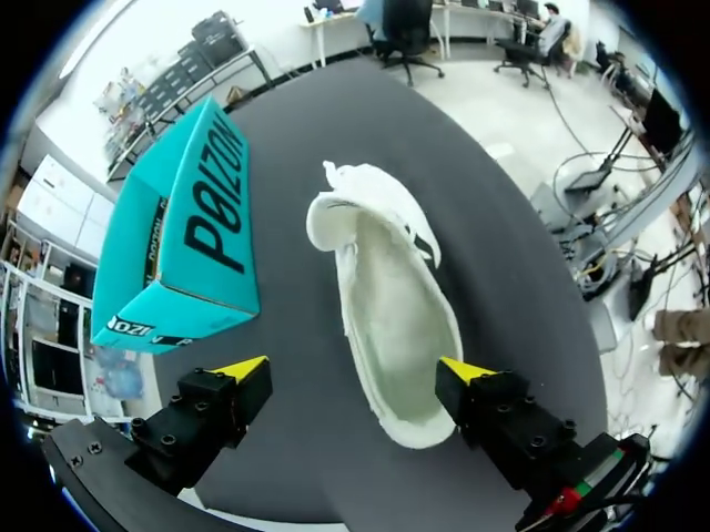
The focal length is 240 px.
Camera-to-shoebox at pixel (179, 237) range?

Roughly 0.178 m.

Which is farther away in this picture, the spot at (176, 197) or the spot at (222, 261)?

The spot at (222, 261).

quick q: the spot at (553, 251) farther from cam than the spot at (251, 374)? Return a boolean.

True

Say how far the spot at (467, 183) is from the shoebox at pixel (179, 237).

Roughly 0.354 m.

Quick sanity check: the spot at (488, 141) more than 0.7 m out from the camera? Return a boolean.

True

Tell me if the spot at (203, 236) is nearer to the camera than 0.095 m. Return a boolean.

False

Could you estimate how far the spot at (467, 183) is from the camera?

Roughly 0.282 m.

